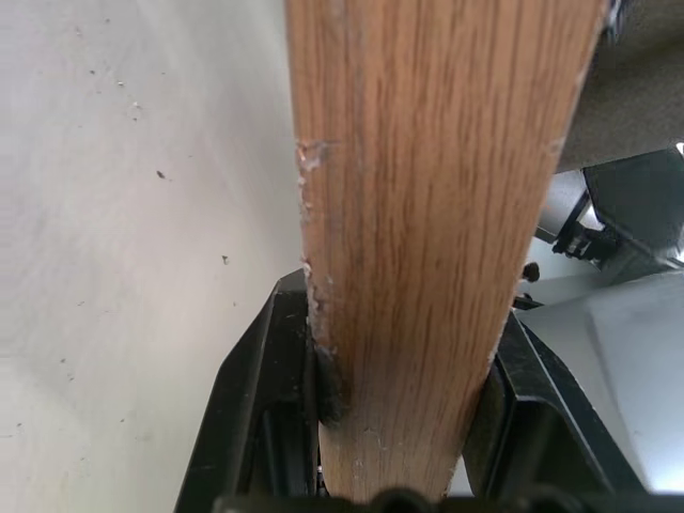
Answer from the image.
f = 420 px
dist the surface at (110, 125) to the surface at (491, 456): 16.8 centimeters.
the surface at (317, 332) / the surface at (430, 470) distance: 4.1 centimeters.
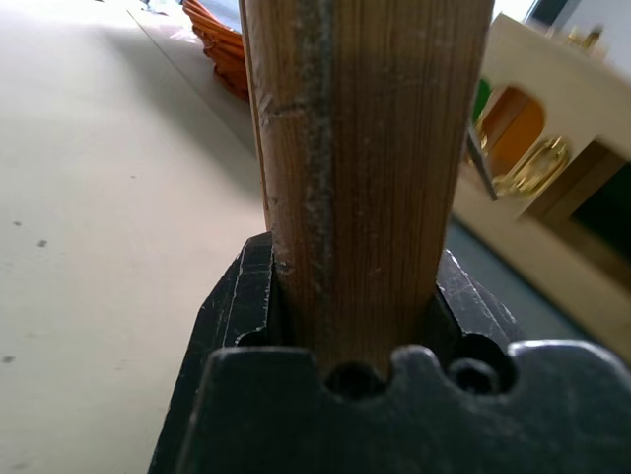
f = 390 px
dist the surface at (195, 428) to the surface at (411, 147): 5.4 centimeters.
the surface at (404, 96) / the surface at (418, 389) distance: 4.6 centimeters.
